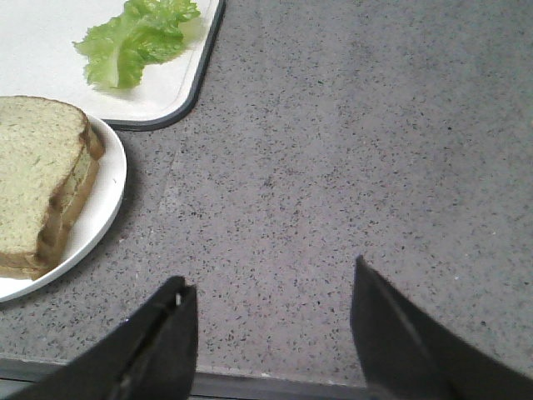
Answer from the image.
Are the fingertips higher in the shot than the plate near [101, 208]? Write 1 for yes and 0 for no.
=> 0
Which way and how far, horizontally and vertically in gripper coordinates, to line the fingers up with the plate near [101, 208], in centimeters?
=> 12.9 centimeters left, 5.3 centimeters down
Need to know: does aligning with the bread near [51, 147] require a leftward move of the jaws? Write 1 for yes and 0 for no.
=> 1
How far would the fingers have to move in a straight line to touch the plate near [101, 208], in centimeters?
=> 23.6 centimeters
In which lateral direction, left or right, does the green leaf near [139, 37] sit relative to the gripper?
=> Left
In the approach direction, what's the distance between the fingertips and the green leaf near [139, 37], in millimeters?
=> 351 millimeters
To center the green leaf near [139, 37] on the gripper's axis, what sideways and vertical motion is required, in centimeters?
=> 13.3 centimeters left, 6.9 centimeters up
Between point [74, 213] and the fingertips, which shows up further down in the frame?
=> The fingertips
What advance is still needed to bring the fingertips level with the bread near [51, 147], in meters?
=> 0.203 meters
